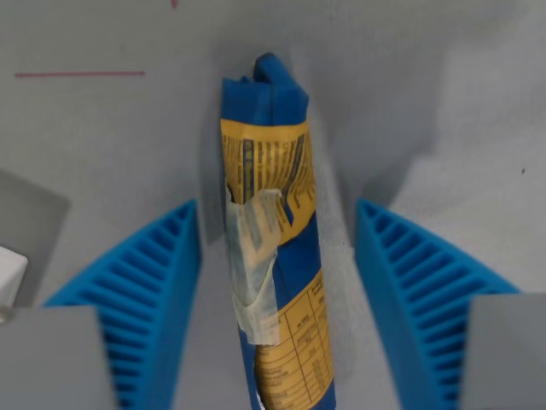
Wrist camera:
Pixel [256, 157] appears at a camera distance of 16 cm.
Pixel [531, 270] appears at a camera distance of 21 cm.
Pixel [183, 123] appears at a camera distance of 19 cm.
